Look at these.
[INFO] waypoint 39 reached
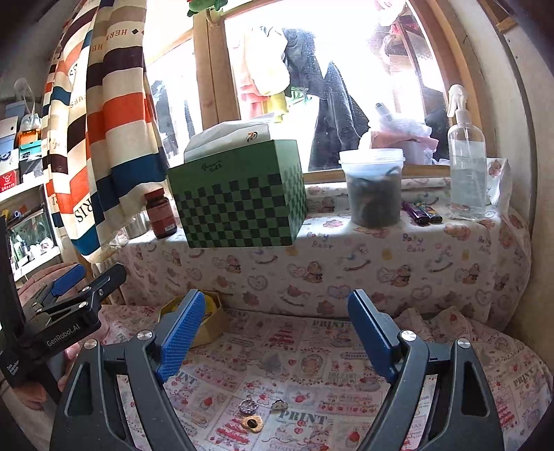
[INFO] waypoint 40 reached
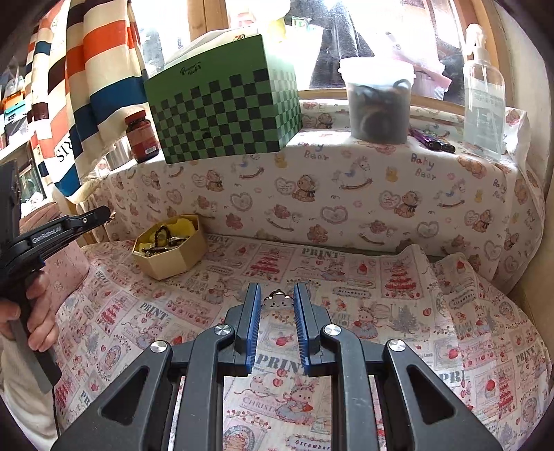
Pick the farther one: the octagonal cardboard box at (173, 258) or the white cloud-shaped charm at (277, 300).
The octagonal cardboard box
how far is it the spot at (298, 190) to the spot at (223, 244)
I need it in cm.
15.5 cm
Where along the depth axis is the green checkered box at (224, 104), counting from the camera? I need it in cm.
19.3 cm
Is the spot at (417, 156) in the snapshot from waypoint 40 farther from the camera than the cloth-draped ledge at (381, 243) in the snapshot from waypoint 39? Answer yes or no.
No
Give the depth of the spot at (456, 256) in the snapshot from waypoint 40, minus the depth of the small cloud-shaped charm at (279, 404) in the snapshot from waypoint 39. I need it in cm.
2.9 cm
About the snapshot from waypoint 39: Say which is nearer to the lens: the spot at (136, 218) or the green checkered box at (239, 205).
The green checkered box at (239, 205)
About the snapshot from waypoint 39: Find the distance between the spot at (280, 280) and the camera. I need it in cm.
32.9 cm
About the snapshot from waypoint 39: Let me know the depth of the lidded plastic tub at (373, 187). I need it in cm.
25.4 cm
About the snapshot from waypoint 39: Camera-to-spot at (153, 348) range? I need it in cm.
6.5 cm
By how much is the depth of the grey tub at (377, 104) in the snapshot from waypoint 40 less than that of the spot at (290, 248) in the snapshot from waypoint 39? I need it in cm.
11.2 cm
